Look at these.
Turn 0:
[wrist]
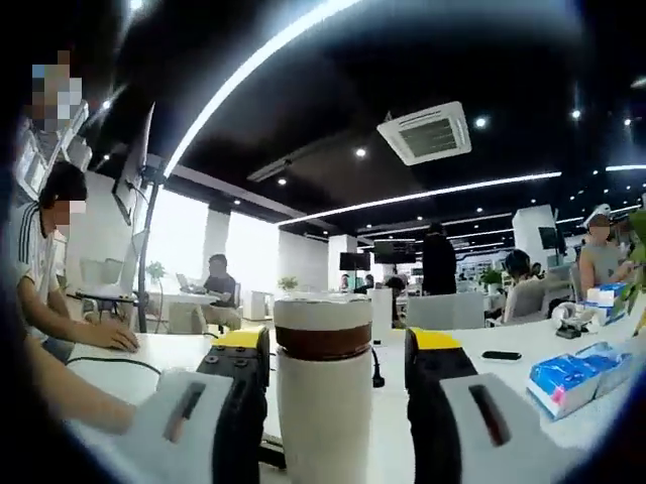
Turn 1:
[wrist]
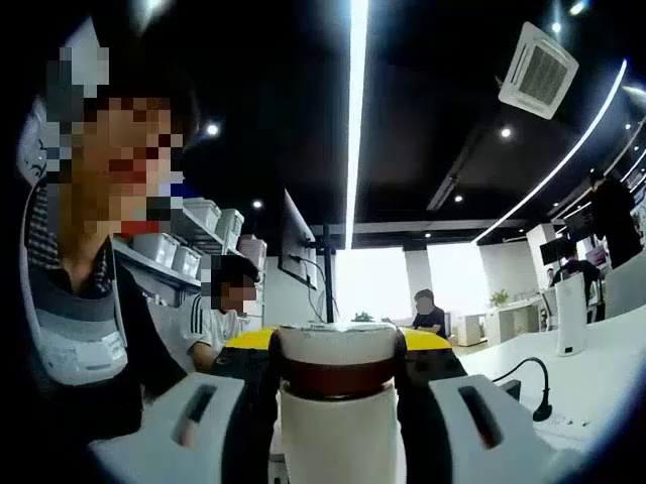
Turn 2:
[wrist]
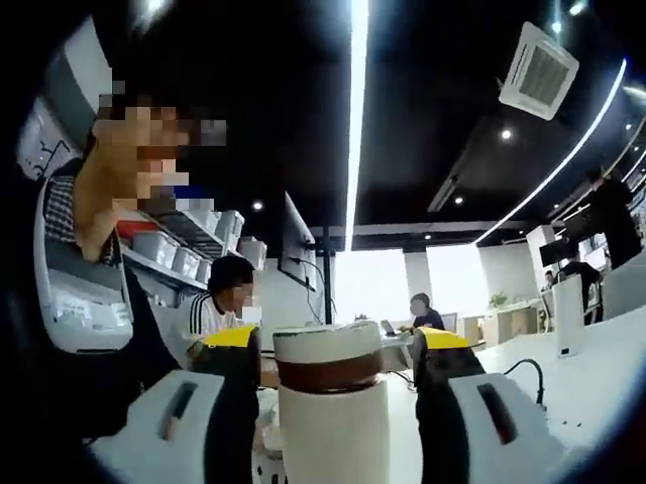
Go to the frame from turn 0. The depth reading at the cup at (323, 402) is 0.08 m.
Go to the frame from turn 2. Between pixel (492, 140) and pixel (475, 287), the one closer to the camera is pixel (492, 140).
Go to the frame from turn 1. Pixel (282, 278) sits 4.30 m from the camera.
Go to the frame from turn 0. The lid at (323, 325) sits 0.10 m from the camera.
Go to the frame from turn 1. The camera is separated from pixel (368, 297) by 4.16 m.
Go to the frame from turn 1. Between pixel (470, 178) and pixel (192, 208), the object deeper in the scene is pixel (470, 178).
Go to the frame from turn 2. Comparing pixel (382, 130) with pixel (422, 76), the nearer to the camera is pixel (422, 76).
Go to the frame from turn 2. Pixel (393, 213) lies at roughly 3.89 m from the camera.
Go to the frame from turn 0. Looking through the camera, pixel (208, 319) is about 1.89 m away.
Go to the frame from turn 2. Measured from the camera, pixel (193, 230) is 1.79 m away.
